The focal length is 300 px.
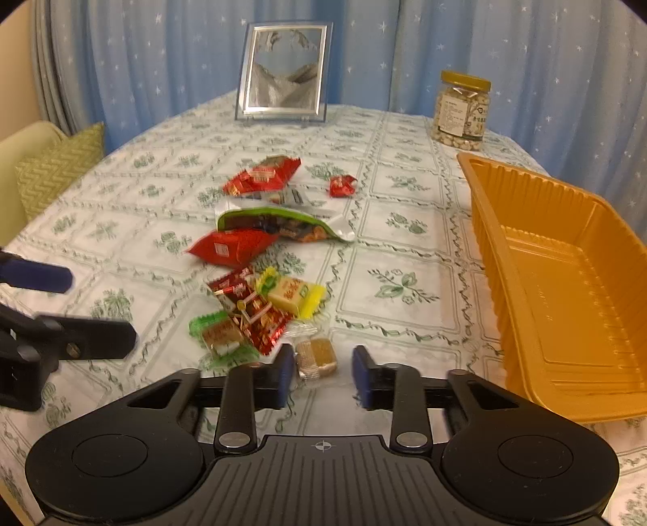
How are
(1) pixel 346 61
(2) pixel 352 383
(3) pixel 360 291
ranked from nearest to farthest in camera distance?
(2) pixel 352 383
(3) pixel 360 291
(1) pixel 346 61

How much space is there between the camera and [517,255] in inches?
9.78

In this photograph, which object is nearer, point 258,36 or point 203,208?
point 203,208

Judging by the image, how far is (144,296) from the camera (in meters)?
0.200

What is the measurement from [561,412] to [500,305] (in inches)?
4.14

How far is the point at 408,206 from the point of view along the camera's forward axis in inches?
11.70

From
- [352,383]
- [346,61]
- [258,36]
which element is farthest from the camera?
[346,61]

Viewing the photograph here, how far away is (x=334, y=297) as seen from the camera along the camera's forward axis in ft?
0.676

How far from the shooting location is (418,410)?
6.8cm

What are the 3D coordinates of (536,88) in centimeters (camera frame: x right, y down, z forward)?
(58.8, -52.8, 54.8)

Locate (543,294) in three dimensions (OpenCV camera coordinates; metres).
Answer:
(0.191, 0.012, 0.211)

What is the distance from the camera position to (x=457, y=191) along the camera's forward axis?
32.8cm

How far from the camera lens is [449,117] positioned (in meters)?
0.435

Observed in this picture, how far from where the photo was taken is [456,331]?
18.5 centimetres

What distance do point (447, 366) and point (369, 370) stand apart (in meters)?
0.091

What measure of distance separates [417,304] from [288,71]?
19.18 inches

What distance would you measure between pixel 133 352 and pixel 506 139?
0.792 meters

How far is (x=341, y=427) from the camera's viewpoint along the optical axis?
141 millimetres

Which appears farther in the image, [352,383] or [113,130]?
[113,130]

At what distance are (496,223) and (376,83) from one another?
0.634 meters

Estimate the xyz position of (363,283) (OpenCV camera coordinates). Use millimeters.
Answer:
(30, 2, 216)

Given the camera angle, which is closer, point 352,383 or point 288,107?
point 352,383

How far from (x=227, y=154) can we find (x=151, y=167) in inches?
4.74
